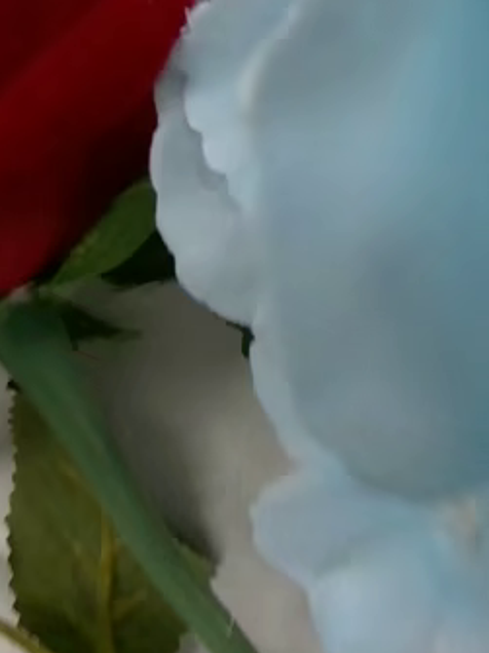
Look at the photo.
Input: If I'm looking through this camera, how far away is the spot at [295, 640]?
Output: 0.129 m
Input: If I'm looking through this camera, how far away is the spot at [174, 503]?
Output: 0.127 m
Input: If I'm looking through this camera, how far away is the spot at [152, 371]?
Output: 0.123 m
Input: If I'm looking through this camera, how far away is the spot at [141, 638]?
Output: 0.123 m
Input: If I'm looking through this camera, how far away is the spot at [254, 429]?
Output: 0.123 m
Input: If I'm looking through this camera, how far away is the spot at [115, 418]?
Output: 0.126 m
